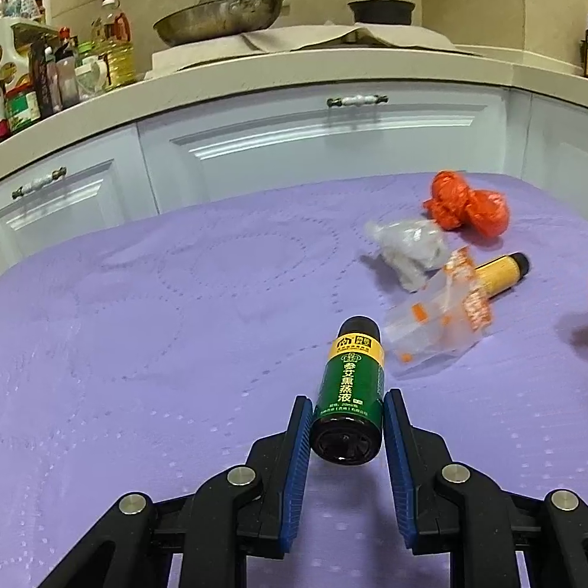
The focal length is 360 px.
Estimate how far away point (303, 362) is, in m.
0.207
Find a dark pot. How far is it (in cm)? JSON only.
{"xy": [381, 11], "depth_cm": 68.6}
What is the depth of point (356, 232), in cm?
32.4
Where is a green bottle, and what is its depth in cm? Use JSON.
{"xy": [351, 393], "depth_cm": 11.6}
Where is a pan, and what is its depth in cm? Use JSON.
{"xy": [218, 20], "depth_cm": 53.3}
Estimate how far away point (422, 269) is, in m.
0.250
